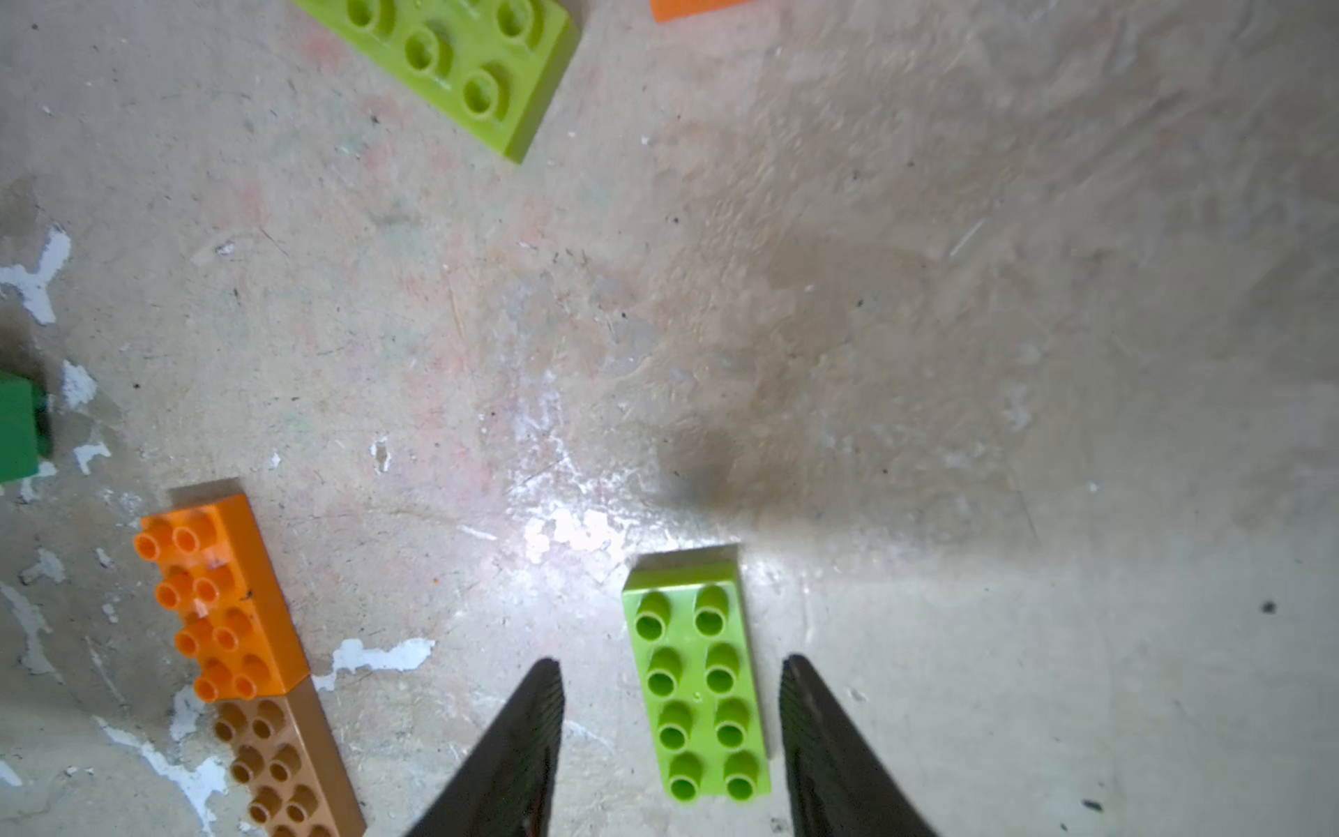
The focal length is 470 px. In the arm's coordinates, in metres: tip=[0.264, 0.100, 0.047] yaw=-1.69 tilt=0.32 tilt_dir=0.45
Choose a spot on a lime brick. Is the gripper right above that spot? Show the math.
Lime brick: pixel (695, 695)
Where the gripper would land: (689, 603)
Error right in the image ≈ 0.001 m
Error up in the image ≈ -0.027 m
Image right, in the arm's axes = (cos(yaw), sin(yaw)) = (cos(-1.69), sin(-1.69)) = (-0.119, -0.993)
Image up, in the arm's axes = (-sin(yaw), cos(yaw)) = (0.993, -0.119)
Move = error right * image right + error up * image up = 0.001 * (-0.119, -0.993) + (-0.027) * (0.993, -0.119) = (-0.027, 0.002) m
Target = tip + move = (0.264, 0.100) + (-0.027, 0.002) = (0.237, 0.102) m
Distance to move = sqrt((-0.027)^2 + 0.002^2) = 0.027 m
Lined up (within 0.02 m)? 0.027 >= 0.02, so no
